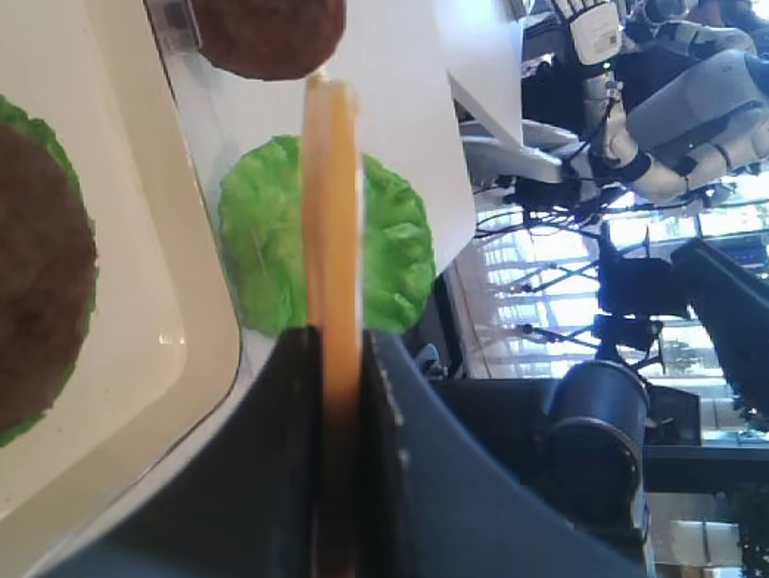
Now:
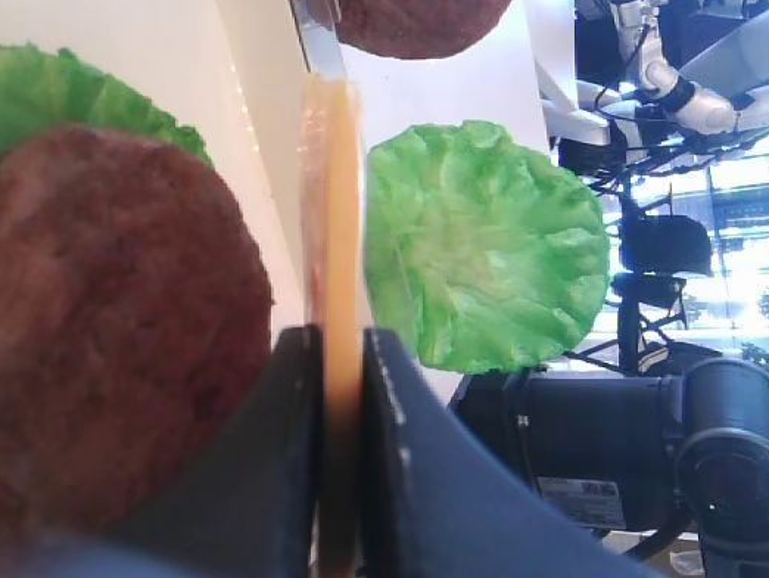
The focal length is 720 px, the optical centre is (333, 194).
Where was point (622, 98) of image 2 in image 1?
[579, 139]
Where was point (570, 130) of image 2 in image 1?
[525, 169]
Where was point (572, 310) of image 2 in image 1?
[408, 294]
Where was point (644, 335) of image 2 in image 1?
hidden
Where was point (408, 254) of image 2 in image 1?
[275, 247]
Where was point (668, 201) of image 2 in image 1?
[645, 244]
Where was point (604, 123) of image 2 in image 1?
[558, 162]
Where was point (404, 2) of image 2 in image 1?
[260, 33]
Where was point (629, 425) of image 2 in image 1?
[506, 417]
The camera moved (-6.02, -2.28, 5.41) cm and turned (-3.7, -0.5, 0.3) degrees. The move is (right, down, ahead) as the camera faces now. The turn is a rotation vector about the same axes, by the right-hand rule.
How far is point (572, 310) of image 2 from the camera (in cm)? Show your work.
In image 1: (408, 294)
Lens distortion: small
Corrected for the turn = (408, 294) rotated by (3.7, 0.5, -0.3) degrees = (414, 247)
Disparity in x = 414 − 572 = -158 px
Pixels from centre = 414 − 333 = 81 px
Depth = (focal length × move right − pixels from centre × move ahead) / disparity = (720 × (-6.02) − 81 × 5.41) / (-158) = (-4334.4 − 438.21) / (-158) = -4772.61 / (-158) = 30.2 cm
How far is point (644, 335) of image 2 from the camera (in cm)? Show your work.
In image 1: hidden, so can't triangulate
Depth ≈ 353.4 cm
